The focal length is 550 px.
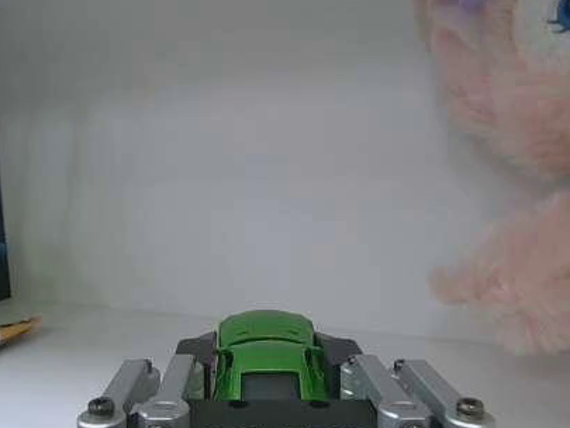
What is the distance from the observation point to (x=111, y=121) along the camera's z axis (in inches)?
15.68

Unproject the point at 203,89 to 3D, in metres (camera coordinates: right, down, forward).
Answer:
(-0.054, -0.082, 0.364)

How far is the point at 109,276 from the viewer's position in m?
0.428

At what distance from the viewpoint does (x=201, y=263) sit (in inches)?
15.31

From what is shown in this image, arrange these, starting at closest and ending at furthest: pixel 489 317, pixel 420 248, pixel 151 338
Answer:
pixel 489 317
pixel 420 248
pixel 151 338

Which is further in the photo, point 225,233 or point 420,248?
point 225,233

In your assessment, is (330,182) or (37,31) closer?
(330,182)

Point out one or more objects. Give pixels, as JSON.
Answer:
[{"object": "green toy car", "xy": [272, 361]}]

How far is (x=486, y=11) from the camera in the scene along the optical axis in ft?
0.808

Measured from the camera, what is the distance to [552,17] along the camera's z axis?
21.6cm

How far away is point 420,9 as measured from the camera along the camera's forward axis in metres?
0.298

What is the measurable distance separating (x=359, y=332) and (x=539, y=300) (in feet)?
0.461

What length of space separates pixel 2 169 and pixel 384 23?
0.334 metres

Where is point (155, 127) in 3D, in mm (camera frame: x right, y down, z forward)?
(-91, -61, 384)

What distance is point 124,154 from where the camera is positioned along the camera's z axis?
39.9 cm

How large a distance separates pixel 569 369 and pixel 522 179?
0.323 feet

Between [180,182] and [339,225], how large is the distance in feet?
0.384

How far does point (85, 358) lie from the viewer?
0.337 meters
